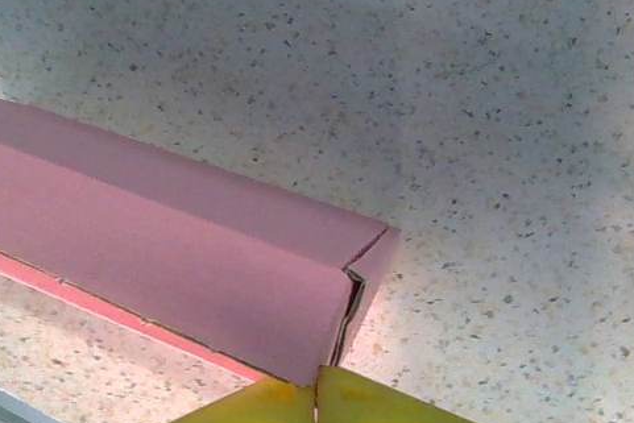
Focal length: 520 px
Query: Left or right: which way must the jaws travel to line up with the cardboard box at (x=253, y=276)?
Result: Left!
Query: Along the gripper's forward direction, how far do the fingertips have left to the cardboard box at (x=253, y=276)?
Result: That'd be 21 millimetres.
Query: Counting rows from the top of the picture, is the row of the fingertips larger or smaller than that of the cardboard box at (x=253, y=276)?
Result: The row number is larger for the fingertips.
